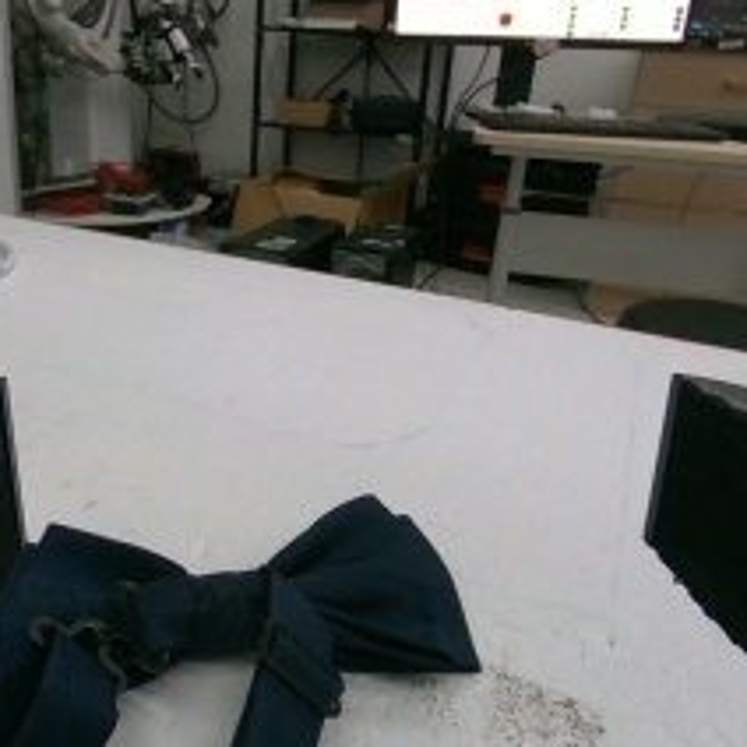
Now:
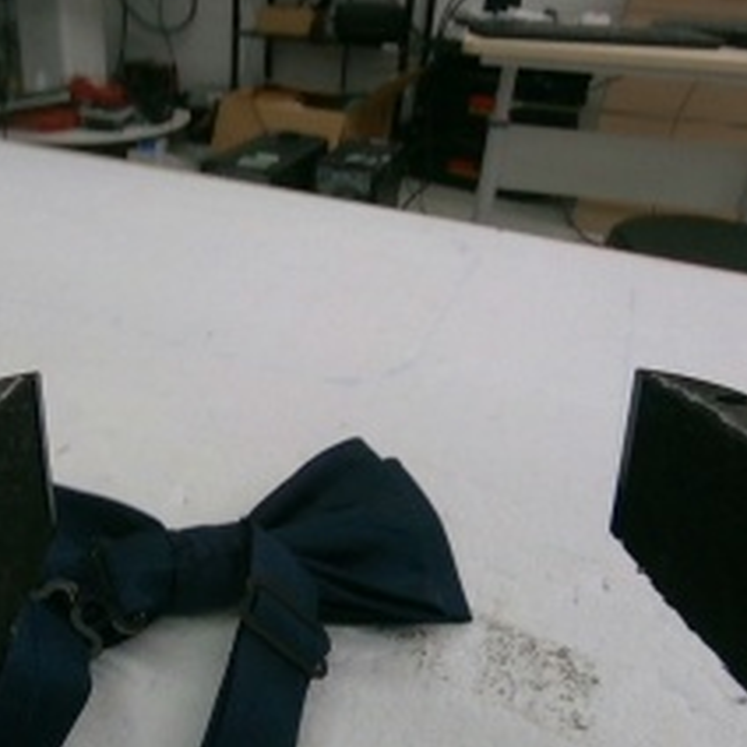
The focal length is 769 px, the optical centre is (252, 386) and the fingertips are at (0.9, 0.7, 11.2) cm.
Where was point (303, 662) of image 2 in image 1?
[318, 701]
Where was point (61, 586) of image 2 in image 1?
[90, 625]
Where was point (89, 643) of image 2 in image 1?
[116, 679]
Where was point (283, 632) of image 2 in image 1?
[299, 671]
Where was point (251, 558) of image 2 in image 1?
[270, 602]
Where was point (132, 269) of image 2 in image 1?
[156, 339]
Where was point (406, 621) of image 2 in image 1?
[417, 670]
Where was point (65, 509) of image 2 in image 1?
[90, 551]
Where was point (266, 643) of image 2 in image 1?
[282, 680]
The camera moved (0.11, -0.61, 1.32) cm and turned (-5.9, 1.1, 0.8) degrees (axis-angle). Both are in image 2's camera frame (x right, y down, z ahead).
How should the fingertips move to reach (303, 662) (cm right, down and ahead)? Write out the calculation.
Same point in image 1: (318, 701)
Lens distortion: small
With the camera's turn undone = (318, 701) rotated by (5.9, -1.1, -0.8) degrees = (305, 611)
Shift in y = 611 - 662 = -51 px
Pixels from centre = 611 - 386 = 225 px
Depth = (focal length * move down - pixels from centre * move ahead) / shift = (769 * (-0.61) - 225 * 1.32) / (-51) = (-469.09 - 297) / (-51) = -766.09 / (-51) = 15.0 cm
Right of the camera = (x - centre x) * depth / focal length = (303 - 252) * 15.0 / 769 = 1.0 cm
Down from the camera = (y - centre y) * depth / focal length = (662 - 386) * 15.0 / 769 = 5.4 cm
Offset = (right, down, depth) - fingertips = (1.0, 5.4, 15.0) - (0.9, 0.7, 11.2) = (0.1, 4.7, 3.8) cm
Between the fingers? no
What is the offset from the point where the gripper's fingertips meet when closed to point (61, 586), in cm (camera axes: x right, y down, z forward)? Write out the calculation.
Same point in image 1: (90, 625)
Lens distortion: small
With the camera's turn undone = (90, 625) rotated by (5.9, -1.1, -0.8) degrees = (82, 544)
Shift in y = 544 - 586 = -42 px
Pixels from centre = 544 - 386 = 158 px
Depth = (focal length * move down - pixels from centre * move ahead) / shift = (769 * (-0.61) - 158 * 1.32) / (-42) = (-469.09 - 208.56) / (-42) = -677.65 / (-42) = 16.1 cm
Right of the camera = (x - centre x) * depth / focal length = (61 - 252) * 16.1 / 769 = -4.0 cm
Down from the camera = (y - centre y) * depth / focal length = (586 - 386) * 16.1 / 769 = 4.2 cm
Offset = (right, down, depth) - fingertips = (-4.0, 4.2, 16.1) - (0.9, 0.7, 11.2) = (-4.9, 3.5, 4.9) cm
Between the fingers? no
